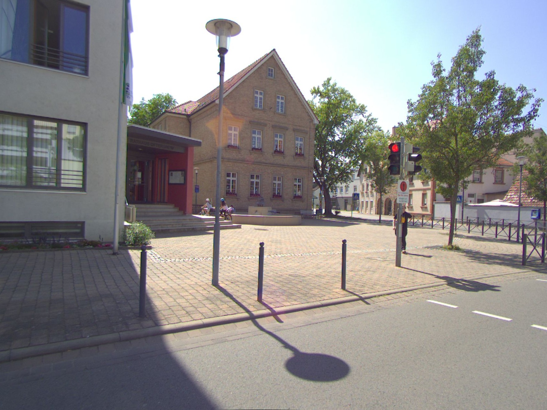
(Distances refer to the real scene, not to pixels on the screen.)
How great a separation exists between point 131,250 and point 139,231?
1.19 meters

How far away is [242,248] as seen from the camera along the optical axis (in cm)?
1005

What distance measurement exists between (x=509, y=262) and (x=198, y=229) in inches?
442

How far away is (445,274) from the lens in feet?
25.8

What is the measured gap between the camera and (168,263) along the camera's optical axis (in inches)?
295

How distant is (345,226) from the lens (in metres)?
21.2

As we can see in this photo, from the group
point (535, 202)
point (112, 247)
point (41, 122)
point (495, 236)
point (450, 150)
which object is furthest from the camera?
point (535, 202)

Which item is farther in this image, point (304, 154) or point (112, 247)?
point (304, 154)

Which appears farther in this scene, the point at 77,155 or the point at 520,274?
the point at 77,155

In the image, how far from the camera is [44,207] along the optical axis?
9125 mm

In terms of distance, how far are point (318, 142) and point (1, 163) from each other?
113ft

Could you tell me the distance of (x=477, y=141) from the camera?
447 inches

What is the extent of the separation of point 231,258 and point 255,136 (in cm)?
2482

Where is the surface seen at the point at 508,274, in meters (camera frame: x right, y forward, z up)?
(5.68, 8.32, -1.61)

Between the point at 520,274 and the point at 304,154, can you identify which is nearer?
the point at 520,274

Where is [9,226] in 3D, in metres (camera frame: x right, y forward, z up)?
(-7.55, 9.36, -0.59)

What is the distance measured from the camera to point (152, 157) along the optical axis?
61.2 feet

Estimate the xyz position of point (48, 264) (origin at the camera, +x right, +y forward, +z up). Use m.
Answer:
(-4.55, 6.64, -1.16)

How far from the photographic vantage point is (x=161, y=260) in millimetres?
7713

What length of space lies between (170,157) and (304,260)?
11.9 meters

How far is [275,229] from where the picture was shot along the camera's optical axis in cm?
1670

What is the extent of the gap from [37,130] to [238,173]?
2191cm

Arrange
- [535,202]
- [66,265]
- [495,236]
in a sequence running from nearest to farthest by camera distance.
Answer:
[66,265]
[495,236]
[535,202]
